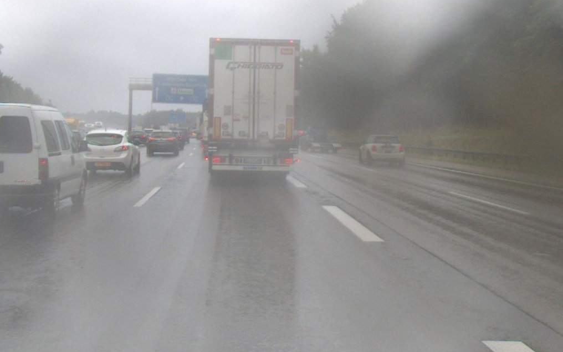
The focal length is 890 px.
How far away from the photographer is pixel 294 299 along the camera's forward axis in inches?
1008

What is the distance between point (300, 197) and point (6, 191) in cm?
1221

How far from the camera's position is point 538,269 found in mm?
10071

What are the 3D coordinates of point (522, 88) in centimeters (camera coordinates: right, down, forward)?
(1862, -643, 6961)

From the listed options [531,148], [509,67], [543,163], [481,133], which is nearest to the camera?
[543,163]

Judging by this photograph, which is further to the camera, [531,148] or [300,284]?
[531,148]

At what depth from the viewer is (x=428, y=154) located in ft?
203

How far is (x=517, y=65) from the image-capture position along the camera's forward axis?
226 feet

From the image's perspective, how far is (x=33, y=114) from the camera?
14.4 metres

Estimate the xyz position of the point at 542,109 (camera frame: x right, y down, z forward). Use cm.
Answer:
(1711, -416, 5909)

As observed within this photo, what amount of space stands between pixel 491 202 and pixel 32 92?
10716 millimetres

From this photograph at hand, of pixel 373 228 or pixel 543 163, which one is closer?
pixel 373 228

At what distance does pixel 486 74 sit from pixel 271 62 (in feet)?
177

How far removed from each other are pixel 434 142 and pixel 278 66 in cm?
4105

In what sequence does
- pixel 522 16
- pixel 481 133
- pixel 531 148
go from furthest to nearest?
pixel 522 16, pixel 481 133, pixel 531 148

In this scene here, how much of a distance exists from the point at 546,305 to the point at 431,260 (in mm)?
2840

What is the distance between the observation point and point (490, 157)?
51.1 metres

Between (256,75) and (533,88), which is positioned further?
(533,88)

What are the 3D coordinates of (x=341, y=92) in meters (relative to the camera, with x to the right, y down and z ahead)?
(1.70, -2.27, 25.42)

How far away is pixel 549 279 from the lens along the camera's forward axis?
31.3ft

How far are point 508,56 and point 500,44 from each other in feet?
12.0

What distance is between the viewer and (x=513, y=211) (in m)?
18.2

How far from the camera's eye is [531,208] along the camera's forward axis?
728 inches
